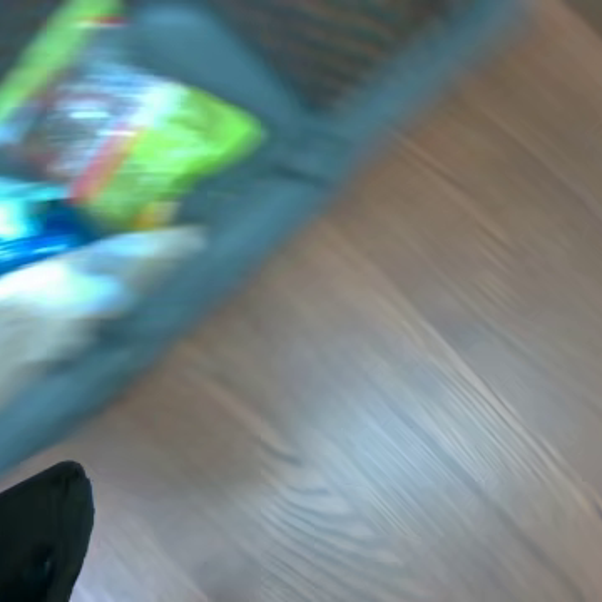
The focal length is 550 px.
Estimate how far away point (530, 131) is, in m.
0.553
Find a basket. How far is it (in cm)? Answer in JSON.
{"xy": [331, 66], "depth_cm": 51.2}
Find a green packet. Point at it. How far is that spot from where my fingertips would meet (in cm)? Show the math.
Where the fingertips would meet: pixel (365, 495), depth ~ 9.5 cm
Green packet: pixel (124, 132), depth ~ 43.1 cm
Ahead = object depth - fingertip depth = 43.1 - 9.5 = 33.6 cm
Right of the fingertips ~ -19.6 cm
Down from the fingertips ~ -17.0 cm
Total distance = sqrt(ahead**2 + right**2 + down**2) = sqrt(33.6**2 + (-19.6)**2 + (-17.0)**2) = 42.5 cm
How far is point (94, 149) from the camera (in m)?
0.429
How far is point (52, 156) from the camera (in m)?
0.426
